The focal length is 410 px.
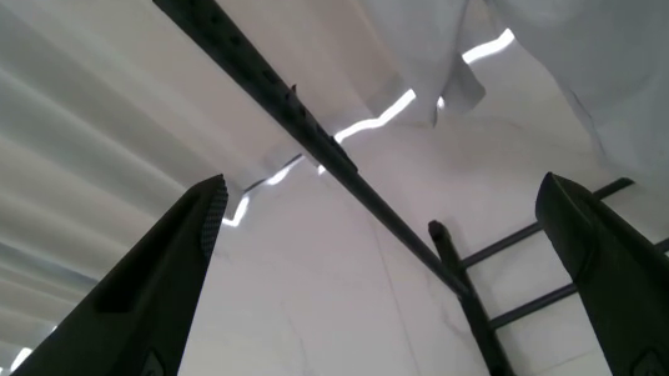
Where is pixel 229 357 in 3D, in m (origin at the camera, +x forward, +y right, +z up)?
(1.026, -0.268, -0.435)

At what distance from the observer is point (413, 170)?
41.11 inches

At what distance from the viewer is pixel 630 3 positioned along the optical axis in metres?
0.32

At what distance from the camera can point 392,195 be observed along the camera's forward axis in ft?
3.41

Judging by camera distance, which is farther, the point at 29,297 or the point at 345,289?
the point at 29,297

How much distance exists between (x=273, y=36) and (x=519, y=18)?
0.78m

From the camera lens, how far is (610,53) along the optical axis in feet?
1.21

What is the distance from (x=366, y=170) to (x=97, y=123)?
28.28 inches

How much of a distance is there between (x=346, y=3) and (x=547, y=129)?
1.877ft

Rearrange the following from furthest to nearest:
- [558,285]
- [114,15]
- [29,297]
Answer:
1. [29,297]
2. [114,15]
3. [558,285]

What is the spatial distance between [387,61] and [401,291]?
0.65m

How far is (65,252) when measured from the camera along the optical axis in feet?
4.19

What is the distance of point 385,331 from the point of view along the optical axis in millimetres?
829

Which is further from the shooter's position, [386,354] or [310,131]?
[386,354]

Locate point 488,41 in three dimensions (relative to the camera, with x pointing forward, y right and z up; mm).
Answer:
(1130, 437, 413)

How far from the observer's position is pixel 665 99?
0.39 metres

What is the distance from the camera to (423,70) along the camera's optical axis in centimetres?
50.9

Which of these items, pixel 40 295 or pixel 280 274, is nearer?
pixel 280 274

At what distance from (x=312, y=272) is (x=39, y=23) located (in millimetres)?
837

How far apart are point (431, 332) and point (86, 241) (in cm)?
109.8

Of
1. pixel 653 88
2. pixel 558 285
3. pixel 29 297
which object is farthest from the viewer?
pixel 29 297

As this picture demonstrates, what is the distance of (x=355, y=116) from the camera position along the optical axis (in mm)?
1254

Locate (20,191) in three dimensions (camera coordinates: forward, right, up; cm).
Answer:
(111.4, -85.3, -1.1)
